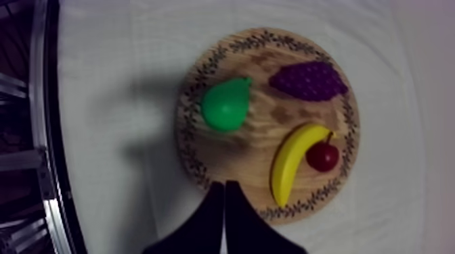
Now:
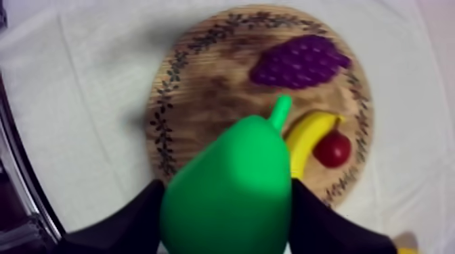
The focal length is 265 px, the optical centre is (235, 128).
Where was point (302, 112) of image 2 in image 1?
[304, 121]
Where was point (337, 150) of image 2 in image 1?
[327, 156]
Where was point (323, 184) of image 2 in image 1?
[310, 187]
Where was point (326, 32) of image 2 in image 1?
[332, 65]
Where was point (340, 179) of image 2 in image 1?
[325, 187]
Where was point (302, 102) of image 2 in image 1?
[305, 113]
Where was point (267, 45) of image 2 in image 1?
[286, 62]
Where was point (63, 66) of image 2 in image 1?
[122, 28]
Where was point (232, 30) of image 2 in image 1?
[264, 43]
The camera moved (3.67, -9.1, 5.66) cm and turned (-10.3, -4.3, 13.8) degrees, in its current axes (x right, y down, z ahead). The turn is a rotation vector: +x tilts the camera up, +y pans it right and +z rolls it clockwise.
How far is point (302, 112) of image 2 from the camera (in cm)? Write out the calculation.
Same point in image 1: (304, 121)
Lens distortion: small
Without the rotation = (304, 121) rotated by (10.3, 4.3, -13.8) degrees = (318, 53)
Shift in y = 53 − 112 = -59 px
Pixels from centre = 53 − 128 = -75 px
Depth = (focal length × move down − pixels from centre × move ahead) ÷ shift = (265 × (-9.1) − (-75) × 5.66) ÷ (-59) = (-2411.5 − (-424.5)) ÷ (-59) = -1987 ÷ (-59) = 33.7 cm
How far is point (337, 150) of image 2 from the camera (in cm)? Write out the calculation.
Same point in image 1: (327, 156)
Lens distortion: too large to triangulate
Estimated depth ≈ 30.1 cm
